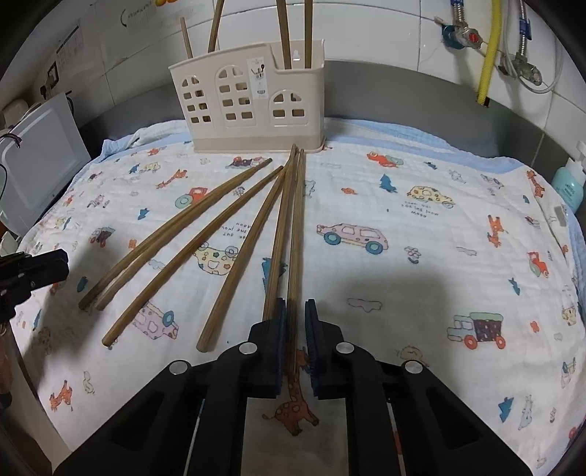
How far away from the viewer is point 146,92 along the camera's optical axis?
309 millimetres

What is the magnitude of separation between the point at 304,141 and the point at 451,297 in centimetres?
22.8

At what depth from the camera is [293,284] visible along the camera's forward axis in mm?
145

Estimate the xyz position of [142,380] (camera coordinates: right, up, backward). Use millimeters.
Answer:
(-99, -87, -105)

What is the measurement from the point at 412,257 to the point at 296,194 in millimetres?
114

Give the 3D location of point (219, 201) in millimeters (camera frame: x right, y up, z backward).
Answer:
(-71, 46, -210)

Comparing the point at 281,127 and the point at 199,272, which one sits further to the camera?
the point at 281,127

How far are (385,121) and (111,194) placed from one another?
450mm

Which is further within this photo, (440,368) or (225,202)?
(225,202)

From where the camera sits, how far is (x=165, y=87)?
0.298 m

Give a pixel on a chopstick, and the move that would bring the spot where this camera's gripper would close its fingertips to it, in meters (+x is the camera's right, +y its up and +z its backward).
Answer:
(295,238), offset (0.001, 0.044, -0.039)

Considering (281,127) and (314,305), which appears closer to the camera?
(314,305)

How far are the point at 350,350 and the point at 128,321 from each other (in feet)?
0.520

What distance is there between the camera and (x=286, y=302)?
138 mm

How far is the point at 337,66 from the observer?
24.9 centimetres

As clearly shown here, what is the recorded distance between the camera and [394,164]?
0.238m

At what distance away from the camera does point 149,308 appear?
140 mm

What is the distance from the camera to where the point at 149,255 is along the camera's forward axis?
0.172 metres
